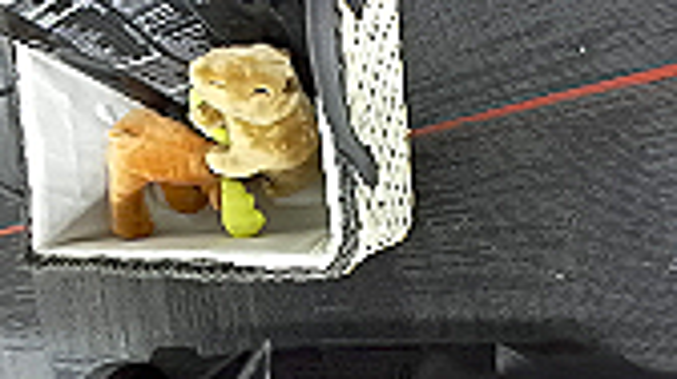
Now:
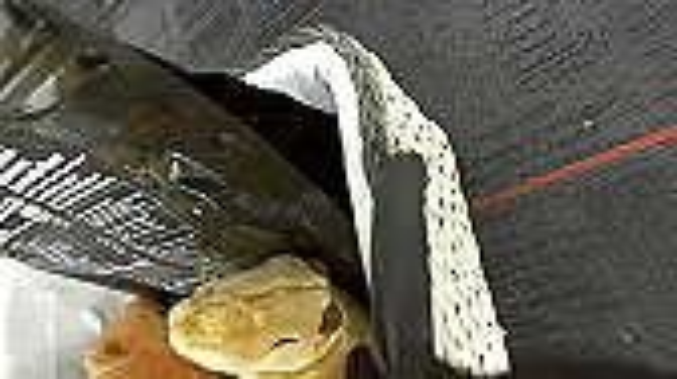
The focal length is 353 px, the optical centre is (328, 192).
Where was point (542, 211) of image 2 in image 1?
[511, 140]
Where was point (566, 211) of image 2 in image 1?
[536, 143]
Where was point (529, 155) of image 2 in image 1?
[514, 77]
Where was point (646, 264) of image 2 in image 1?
[599, 206]
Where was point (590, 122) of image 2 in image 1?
[585, 50]
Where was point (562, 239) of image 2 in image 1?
[525, 171]
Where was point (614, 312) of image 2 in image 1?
[555, 250]
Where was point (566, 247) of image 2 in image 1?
[527, 180]
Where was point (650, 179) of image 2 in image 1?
[629, 120]
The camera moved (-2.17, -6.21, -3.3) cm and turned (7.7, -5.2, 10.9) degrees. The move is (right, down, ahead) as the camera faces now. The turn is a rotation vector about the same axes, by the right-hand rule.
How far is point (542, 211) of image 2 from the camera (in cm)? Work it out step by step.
Same point in image 1: (511, 140)
Lens distortion: small
Corrected for the turn = (511, 140) rotated by (-7.7, 5.2, -10.9) degrees = (541, 148)
Parallax in y = 148 - 211 = -63 px
Pixels from centre = 148 - 192 = -44 px
Depth = (focal length * move down - pixels from centre * move ahead) / parallax = (353 * (-6.21) - (-44) * (-3.3)) / (-63) = (-2192.13 - 145.2) / (-63) = -2337.33 / (-63) = 37.1 cm
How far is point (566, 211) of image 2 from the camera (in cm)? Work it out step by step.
Same point in image 1: (536, 143)
Lens distortion: small
Corrected for the turn = (536, 143) rotated by (-7.7, 5.2, -10.9) degrees = (568, 146)
Parallax in y = 146 - 211 = -65 px
Pixels from centre = 146 - 192 = -46 px
Depth = (focal length * move down - pixels from centre * move ahead) / parallax = (353 * (-6.21) - (-46) * (-3.3)) / (-65) = (-2192.13 - 151.8) / (-65) = -2343.93 / (-65) = 36.1 cm
